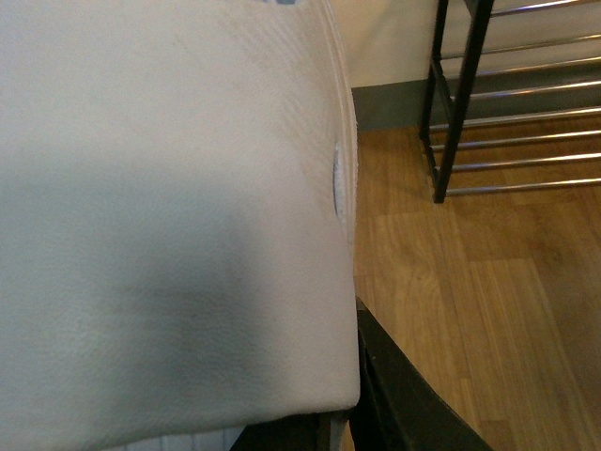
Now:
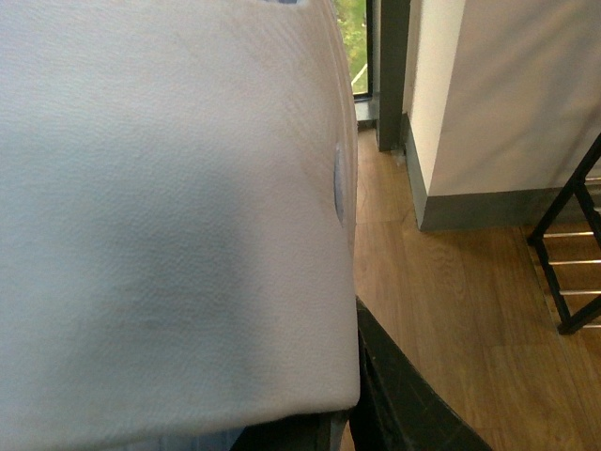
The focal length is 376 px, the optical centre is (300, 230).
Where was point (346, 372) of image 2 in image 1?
on the gripper
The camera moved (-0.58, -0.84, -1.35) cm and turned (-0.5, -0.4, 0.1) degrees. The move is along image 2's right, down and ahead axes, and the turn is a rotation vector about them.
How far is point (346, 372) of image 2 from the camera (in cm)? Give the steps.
Match in image 1: it moves with the camera, so can't triangulate
Depth ≈ 6.8 cm
